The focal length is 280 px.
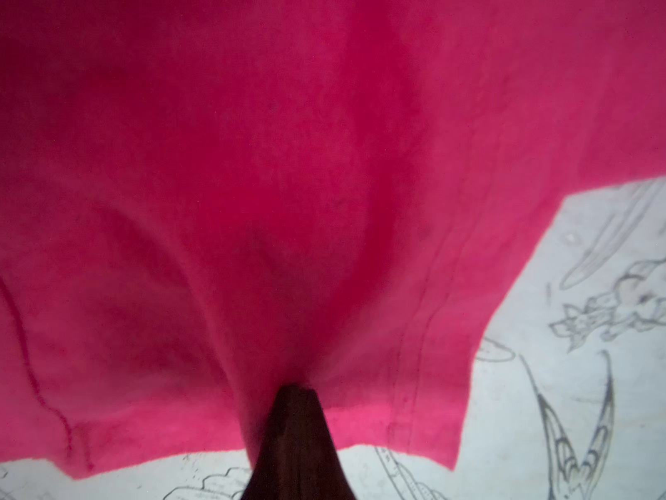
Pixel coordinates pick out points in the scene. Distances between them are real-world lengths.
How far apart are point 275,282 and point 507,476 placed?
0.407ft

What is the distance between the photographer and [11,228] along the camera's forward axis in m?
0.06

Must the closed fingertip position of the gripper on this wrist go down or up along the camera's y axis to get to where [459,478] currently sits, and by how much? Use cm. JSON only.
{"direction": "down", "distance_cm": 3.8}

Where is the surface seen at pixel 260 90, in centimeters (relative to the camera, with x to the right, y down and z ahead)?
(-1.6, -3.3, 6.0)

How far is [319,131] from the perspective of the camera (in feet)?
0.21

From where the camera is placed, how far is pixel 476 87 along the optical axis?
6.5cm

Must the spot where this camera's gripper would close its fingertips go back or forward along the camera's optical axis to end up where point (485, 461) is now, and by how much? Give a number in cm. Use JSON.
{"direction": "forward", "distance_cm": 2.4}

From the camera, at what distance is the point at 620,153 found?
0.243 feet

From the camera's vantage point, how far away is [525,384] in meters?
0.10

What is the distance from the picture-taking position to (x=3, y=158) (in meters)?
0.06

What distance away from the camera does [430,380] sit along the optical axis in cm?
9.8

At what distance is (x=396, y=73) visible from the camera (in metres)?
0.06

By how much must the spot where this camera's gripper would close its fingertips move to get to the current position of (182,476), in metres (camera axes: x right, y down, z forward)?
(-0.051, 0.040, 0.016)

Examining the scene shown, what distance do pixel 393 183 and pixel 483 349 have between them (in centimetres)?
6.2

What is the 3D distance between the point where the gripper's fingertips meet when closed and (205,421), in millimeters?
35

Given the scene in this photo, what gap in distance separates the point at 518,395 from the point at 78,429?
0.511ft

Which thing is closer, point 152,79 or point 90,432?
point 152,79

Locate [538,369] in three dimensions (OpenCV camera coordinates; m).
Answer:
(0.067, 0.037, 0.102)

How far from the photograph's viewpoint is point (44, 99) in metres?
0.06

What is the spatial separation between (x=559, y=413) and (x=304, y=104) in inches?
5.13

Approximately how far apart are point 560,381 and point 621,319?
0.03m

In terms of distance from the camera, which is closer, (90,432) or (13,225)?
(13,225)

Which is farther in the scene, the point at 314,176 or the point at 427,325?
the point at 427,325

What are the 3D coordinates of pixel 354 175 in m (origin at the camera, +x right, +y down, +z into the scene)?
(0.005, -0.017, 0.069)

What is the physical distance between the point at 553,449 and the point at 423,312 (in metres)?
0.08
